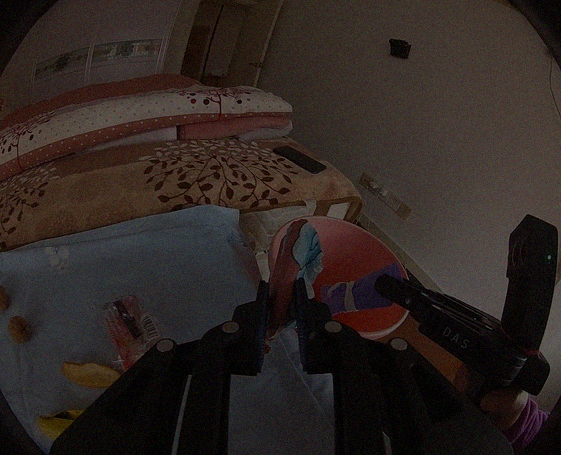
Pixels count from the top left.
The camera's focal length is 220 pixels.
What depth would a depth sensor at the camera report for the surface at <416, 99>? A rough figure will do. roughly 918 millimeters
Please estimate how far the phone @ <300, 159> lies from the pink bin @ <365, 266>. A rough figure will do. roughly 352 millimeters
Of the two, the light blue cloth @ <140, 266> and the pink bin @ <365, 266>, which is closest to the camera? the light blue cloth
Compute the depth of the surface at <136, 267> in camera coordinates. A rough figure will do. roughly 227 millimeters
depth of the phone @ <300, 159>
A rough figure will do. roughly 581 millimeters
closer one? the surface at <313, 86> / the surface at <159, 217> the surface at <159, 217>
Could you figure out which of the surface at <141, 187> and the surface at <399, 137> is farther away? the surface at <399, 137>
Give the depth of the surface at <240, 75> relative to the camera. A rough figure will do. roughly 2276 millimeters
